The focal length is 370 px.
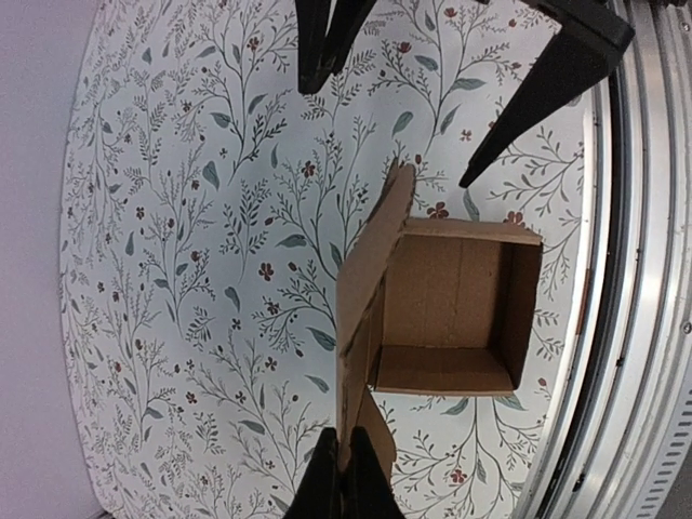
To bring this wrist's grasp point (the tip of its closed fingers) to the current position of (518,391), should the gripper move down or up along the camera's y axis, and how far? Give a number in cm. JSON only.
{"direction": "down", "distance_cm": 6.4}

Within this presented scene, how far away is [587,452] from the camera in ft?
0.83

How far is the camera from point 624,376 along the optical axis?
9.47 inches

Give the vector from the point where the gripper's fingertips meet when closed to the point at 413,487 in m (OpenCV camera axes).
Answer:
(0.069, 0.177, 0.218)

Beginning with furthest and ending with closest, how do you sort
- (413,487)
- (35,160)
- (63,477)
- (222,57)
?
(63,477)
(35,160)
(222,57)
(413,487)

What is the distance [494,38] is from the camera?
0.27 meters

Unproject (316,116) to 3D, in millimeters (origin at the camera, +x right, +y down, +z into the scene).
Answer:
(-25, -128, 324)

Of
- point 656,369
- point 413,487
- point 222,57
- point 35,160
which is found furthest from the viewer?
point 35,160

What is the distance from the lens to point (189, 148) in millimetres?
378

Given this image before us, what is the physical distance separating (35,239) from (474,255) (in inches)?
24.62

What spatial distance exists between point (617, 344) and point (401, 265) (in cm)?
20.1

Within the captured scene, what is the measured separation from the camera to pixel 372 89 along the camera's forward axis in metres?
0.30

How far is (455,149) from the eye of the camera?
28.5 cm

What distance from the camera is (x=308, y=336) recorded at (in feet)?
1.11

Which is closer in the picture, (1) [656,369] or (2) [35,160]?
(1) [656,369]

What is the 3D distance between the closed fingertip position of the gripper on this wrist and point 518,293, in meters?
0.20

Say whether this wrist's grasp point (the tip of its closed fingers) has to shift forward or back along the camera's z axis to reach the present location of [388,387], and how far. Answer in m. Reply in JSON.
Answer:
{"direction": "forward", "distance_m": 0.144}

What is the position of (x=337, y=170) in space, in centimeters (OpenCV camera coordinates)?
(-0.5, -7.4, 32.0)

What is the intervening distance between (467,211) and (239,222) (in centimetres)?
21.7

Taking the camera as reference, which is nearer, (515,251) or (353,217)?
(515,251)

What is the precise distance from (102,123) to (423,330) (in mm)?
512

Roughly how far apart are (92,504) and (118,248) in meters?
0.59

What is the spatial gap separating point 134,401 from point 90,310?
0.15 meters

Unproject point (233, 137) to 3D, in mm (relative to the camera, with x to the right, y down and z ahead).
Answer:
(-114, -120, 357)

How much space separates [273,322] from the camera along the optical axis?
13.82 inches

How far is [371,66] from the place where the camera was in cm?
30.4

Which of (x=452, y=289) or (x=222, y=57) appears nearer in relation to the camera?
(x=452, y=289)
